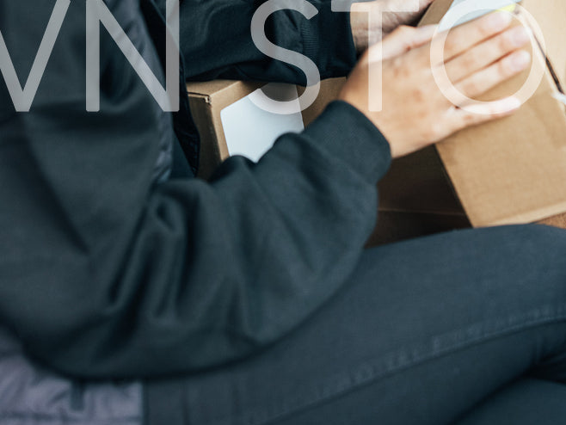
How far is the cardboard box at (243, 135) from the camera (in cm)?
126.1
